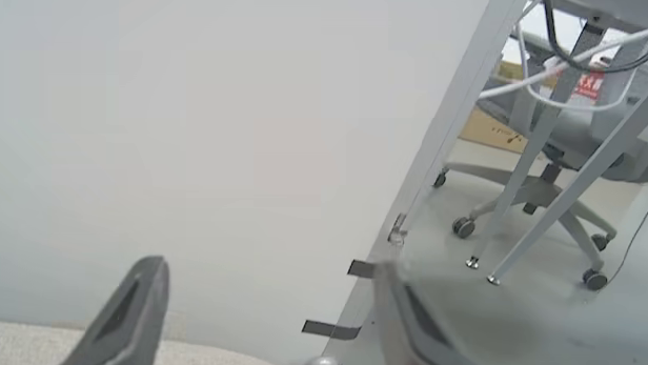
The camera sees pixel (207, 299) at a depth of 55.8 cm.
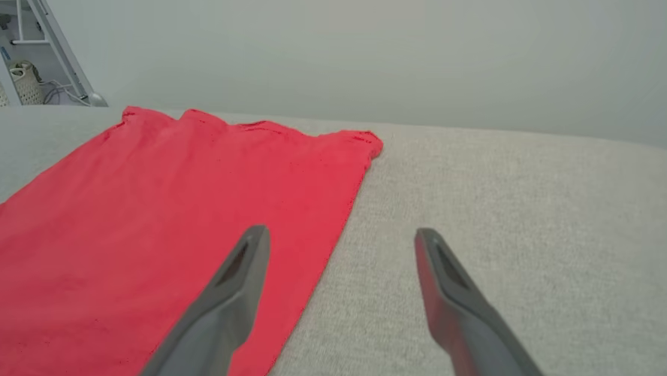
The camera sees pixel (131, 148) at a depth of 41.1 cm.
